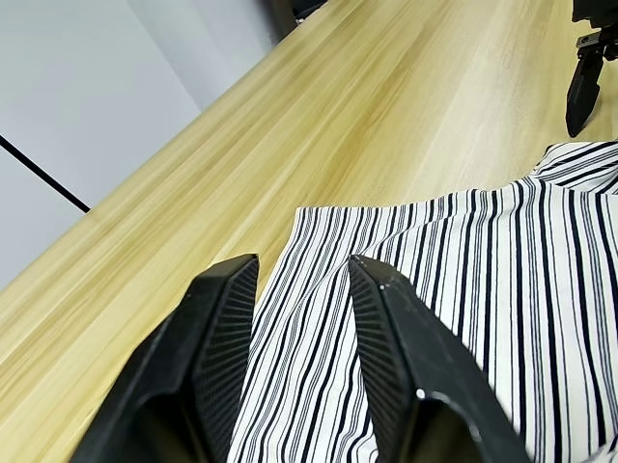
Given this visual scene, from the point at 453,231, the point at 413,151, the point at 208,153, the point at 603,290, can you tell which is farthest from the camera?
the point at 208,153

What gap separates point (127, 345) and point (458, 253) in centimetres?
35.4

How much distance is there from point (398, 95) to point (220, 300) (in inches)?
19.36

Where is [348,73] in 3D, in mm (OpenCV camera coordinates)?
(74, -350, 594)

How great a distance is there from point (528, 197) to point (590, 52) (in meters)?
0.158

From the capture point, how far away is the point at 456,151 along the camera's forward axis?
32.7 cm

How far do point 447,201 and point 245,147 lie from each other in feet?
1.342

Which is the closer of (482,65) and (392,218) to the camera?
(392,218)

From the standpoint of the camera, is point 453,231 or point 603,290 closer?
point 603,290

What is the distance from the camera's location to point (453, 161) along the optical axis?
31.8 centimetres

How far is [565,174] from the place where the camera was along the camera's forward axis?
24.6 cm

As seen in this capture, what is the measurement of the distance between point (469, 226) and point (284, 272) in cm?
18.0

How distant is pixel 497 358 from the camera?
0.184 m

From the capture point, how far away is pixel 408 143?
1.219 ft

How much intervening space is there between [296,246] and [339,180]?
11.2 cm

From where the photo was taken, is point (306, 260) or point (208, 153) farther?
point (208, 153)

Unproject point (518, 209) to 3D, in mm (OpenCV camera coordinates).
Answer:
(174, -31, 247)

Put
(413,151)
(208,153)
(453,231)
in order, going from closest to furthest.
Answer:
(453,231), (413,151), (208,153)

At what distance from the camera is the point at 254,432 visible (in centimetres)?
21.4

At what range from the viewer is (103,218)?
0.591 m

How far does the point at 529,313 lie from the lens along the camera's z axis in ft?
0.636

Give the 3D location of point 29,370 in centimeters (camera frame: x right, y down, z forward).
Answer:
(-36.0, 15.9, 36.7)

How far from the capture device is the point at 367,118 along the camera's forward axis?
1.480 feet
